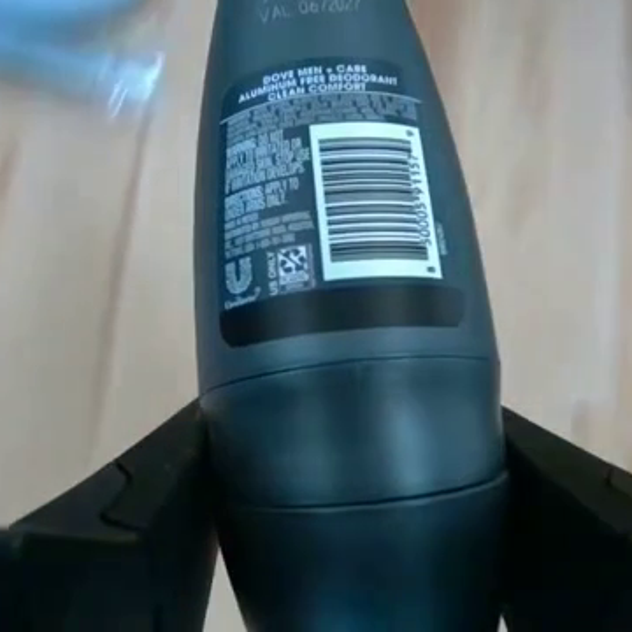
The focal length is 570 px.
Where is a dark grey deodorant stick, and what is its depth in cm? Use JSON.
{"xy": [341, 230], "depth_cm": 7.5}
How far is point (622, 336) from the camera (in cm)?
26.2
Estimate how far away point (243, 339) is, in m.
0.08
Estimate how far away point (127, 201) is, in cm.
21.1
